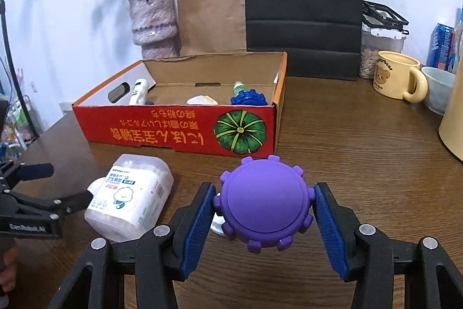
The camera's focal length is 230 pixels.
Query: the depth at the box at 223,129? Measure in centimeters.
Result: 24.2 cm
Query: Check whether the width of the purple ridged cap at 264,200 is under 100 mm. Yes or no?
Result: yes
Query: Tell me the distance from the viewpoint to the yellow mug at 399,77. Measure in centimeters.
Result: 36.7 cm
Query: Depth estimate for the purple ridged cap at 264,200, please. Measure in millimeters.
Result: 106 mm
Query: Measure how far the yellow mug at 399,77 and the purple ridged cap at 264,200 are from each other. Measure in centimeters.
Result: 38.9 cm
